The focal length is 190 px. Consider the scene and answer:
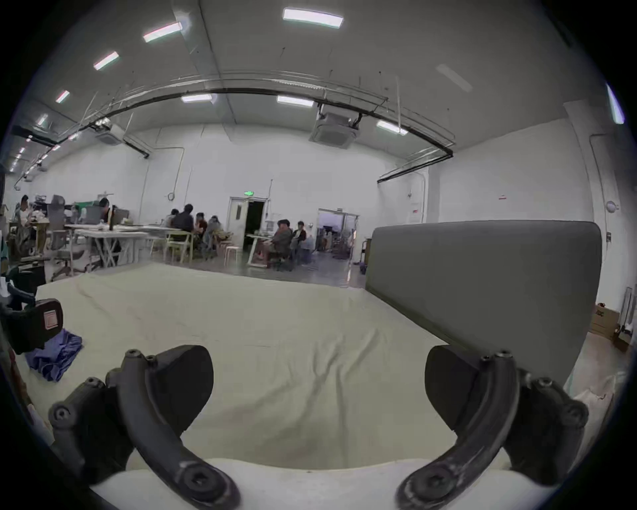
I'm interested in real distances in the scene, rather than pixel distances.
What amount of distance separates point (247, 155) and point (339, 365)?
25.662 ft

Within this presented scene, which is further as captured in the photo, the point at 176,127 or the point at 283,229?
the point at 176,127

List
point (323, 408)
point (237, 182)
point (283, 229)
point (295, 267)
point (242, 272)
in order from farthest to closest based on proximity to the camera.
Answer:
point (237, 182)
point (295, 267)
point (283, 229)
point (242, 272)
point (323, 408)

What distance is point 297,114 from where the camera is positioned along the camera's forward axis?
5601mm

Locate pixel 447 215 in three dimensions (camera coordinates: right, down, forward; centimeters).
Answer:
(522.0, -160.0, 639.8)

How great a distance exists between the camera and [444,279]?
2.292ft

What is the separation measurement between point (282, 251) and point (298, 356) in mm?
4012

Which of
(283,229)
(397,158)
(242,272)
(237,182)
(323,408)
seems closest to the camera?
(323,408)

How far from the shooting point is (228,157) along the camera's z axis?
6.254m

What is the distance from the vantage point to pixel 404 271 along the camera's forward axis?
1.009 metres

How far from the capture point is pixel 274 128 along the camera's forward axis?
21.232ft

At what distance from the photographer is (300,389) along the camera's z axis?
36.2 centimetres

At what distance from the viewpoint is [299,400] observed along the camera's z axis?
1.071ft

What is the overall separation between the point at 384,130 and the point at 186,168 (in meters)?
7.906

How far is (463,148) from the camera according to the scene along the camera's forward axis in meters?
5.122

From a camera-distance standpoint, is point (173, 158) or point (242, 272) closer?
point (242, 272)

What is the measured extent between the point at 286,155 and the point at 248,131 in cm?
197.0

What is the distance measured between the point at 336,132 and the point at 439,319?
4.222 metres

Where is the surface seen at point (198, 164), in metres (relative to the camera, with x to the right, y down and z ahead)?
(-4.781, -3.605, 6.001)

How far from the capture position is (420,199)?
713.4cm

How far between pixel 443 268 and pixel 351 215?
708.3 cm

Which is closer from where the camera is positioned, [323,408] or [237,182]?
[323,408]

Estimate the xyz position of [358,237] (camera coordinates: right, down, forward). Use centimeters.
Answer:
(164.9, -71.3, 765.9)
